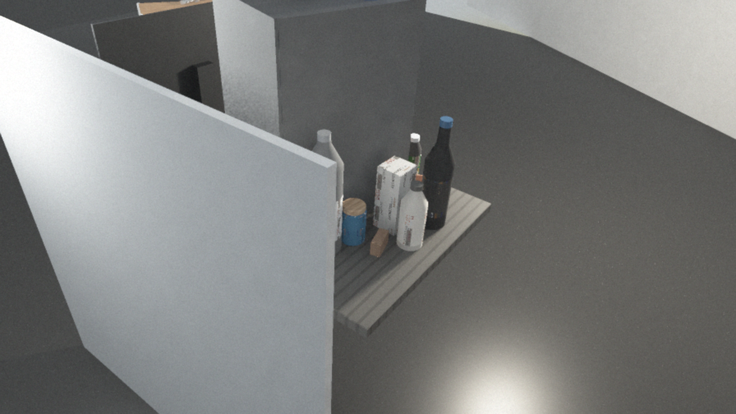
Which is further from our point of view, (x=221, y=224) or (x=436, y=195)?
(x=436, y=195)

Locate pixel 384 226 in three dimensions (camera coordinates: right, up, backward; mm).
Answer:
(41, -50, -1353)

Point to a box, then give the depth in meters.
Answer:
(379,242), 1.258 meters

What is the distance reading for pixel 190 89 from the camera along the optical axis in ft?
4.934

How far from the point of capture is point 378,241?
1.260 meters

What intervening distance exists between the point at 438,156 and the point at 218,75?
0.732m

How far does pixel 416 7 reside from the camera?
3.820ft

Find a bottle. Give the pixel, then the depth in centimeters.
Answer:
[439,177], 127.9 centimeters

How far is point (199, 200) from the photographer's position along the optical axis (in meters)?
0.963

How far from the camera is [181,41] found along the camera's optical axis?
4.660ft

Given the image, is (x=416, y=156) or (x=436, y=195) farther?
(x=416, y=156)

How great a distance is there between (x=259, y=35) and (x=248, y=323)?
57.8 cm

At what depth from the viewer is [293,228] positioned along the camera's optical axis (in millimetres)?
825

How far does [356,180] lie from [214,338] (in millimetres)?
505

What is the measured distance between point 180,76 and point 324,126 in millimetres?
548

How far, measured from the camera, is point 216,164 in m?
0.876

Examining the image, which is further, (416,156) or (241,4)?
(416,156)

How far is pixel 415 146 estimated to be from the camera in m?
1.511

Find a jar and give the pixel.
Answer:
[353,222]

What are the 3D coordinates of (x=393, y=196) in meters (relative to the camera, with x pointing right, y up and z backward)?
(0.063, 0.025, -1.283)
